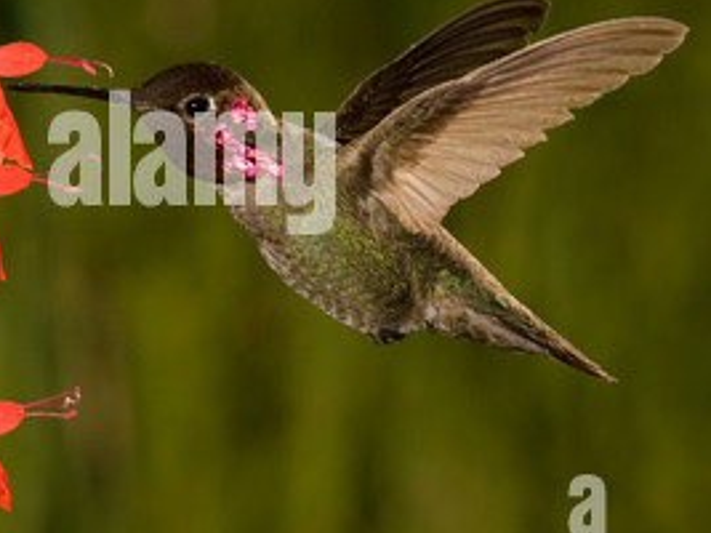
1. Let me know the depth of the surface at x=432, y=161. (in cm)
32.2 centimetres
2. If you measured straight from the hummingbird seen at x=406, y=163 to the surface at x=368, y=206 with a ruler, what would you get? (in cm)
0.9 centimetres
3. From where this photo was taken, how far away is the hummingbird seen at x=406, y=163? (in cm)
32.4 centimetres
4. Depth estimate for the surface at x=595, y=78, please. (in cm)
29.8 centimetres
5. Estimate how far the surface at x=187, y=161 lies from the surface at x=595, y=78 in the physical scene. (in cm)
6.2 centimetres
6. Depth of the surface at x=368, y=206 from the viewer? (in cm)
32.7 centimetres
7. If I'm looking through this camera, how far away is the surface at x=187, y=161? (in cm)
29.7 centimetres
